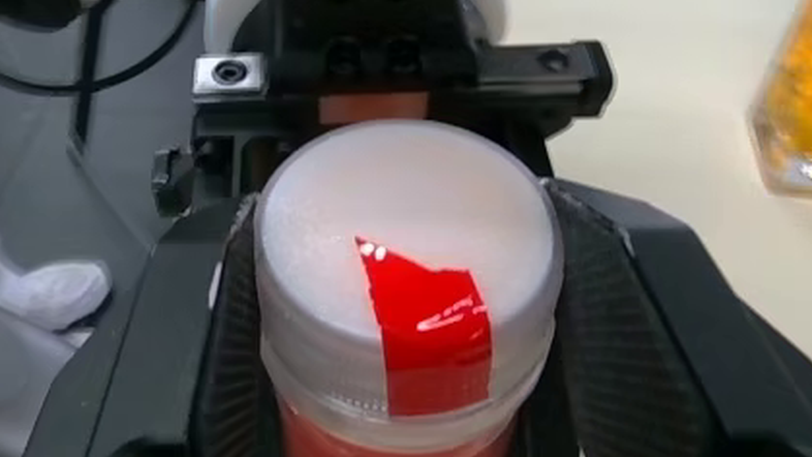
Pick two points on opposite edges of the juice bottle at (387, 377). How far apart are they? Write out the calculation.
True size ≈ 3.1 cm
Opposite edges: (271, 374), (534, 382)
Size in the image = √((534 - 271)² + (382 - 374)²) = 263 px
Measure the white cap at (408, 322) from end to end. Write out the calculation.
True size ≈ 4.3 cm
Opposite edges: (408, 122), (408, 448)
Size in the image = 448 - 122 = 326 px
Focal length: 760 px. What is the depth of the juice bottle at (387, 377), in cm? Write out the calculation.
Distance from the camera = focal length × true size / size in the image = 760 × 3.1 / 263 = 9.0 cm
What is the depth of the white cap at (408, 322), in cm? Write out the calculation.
Distance from the camera = focal length × true size / size in the image = 760 × 4.3 / 326 = 10.0 cm
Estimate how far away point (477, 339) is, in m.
0.08
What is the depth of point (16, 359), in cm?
44.0
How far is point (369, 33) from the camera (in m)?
0.13
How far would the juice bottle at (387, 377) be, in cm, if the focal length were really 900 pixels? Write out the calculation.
Distance from the camera = focal length × true size / size in the image = 900 × 3.1 / 263 = 10.6 cm
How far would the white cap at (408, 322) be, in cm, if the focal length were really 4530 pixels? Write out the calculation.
Distance from the camera = focal length × true size / size in the image = 4530 × 4.3 / 326 = 59.8 cm
